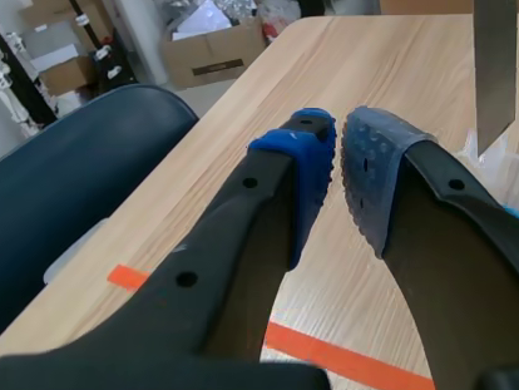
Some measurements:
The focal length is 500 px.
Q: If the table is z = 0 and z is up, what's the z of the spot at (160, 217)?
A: About 0.0cm
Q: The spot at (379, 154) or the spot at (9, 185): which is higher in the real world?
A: The spot at (379, 154)
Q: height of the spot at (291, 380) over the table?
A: About 30.9cm
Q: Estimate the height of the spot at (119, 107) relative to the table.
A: About 5.7cm
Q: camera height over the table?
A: About 35.0cm
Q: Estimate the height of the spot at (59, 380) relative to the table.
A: About 31.4cm
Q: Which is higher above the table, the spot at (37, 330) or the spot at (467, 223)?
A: The spot at (467, 223)
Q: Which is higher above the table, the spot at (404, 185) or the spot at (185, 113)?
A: The spot at (404, 185)
